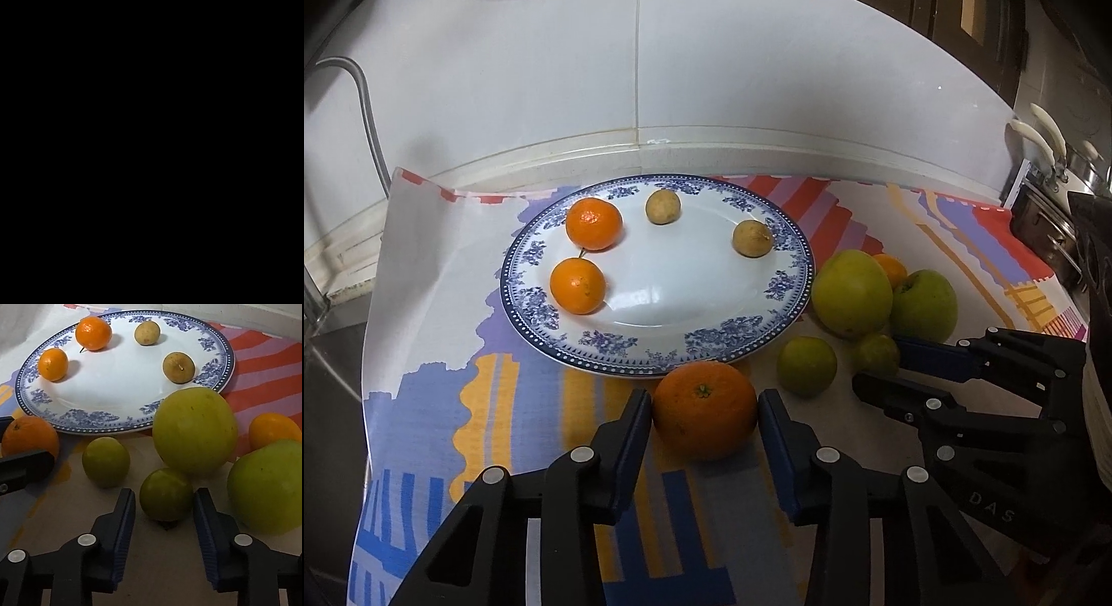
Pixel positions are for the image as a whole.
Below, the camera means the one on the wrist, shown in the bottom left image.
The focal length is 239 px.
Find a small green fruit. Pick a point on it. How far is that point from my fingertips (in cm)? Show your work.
Where the fingertips would meet: pixel (166, 496), depth ≈ 12.9 cm
Small green fruit: pixel (165, 494), depth ≈ 11.1 cm
Forward = object depth - fingertip depth = 11.1 - 12.9 = -1.8 cm
Right of the fingertips ≈ 0.0 cm
Down from the fingertips ≈ -0.6 cm
Straight-line distance = √(forward² + right² + down²) = √((-1.8)² + 0.0² + (-0.6)²) = 1.9 cm
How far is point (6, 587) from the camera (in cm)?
5.1
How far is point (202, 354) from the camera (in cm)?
22.3
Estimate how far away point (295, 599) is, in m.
0.056
